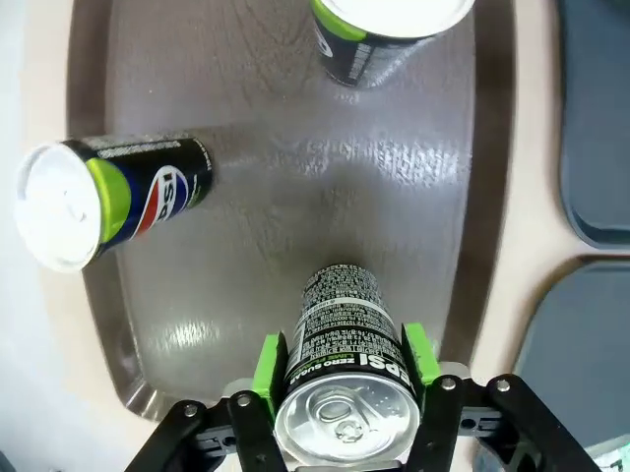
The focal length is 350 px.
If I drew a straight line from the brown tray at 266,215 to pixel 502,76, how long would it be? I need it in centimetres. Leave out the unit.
17.3
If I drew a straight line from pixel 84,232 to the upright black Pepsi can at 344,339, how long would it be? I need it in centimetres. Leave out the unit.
10.2
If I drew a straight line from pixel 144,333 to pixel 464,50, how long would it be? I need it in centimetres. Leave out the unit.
31.4
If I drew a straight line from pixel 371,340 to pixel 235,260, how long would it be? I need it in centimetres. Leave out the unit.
14.3
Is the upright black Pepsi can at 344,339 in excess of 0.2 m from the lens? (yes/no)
No.
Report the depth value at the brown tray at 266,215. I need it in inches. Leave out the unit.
8.9
